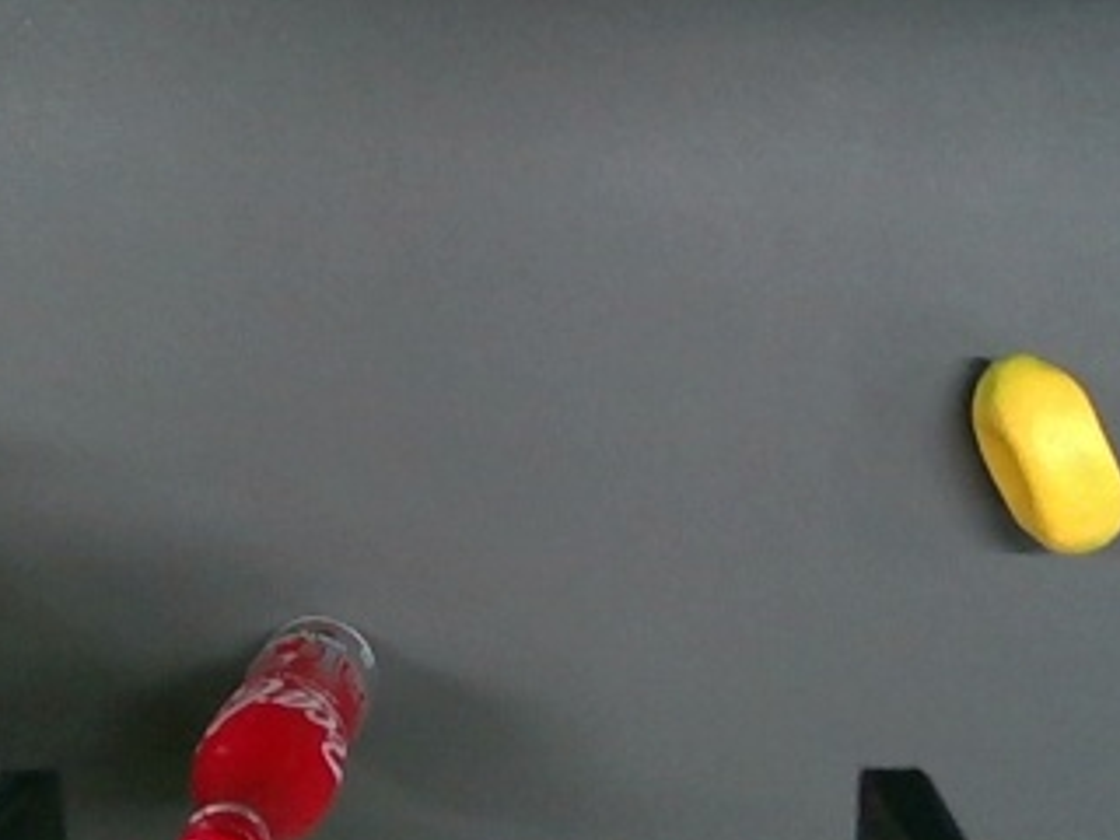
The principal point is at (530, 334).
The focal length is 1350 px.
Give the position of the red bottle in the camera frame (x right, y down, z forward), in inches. (-3.5, 5.7, 18.6)
